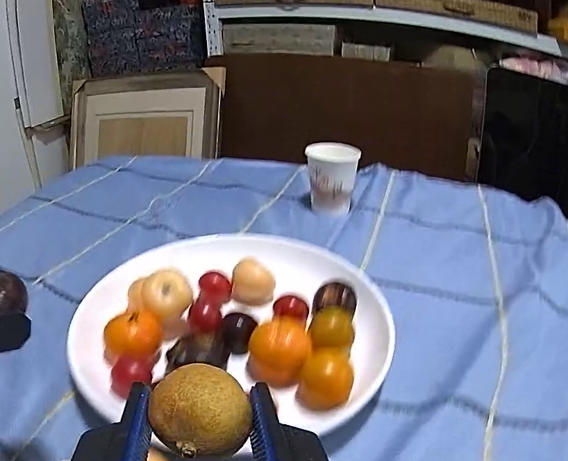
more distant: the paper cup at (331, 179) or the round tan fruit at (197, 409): The paper cup
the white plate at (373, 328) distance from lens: 337 millimetres
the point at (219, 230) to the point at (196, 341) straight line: 246 millimetres
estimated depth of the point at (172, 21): 1472 millimetres
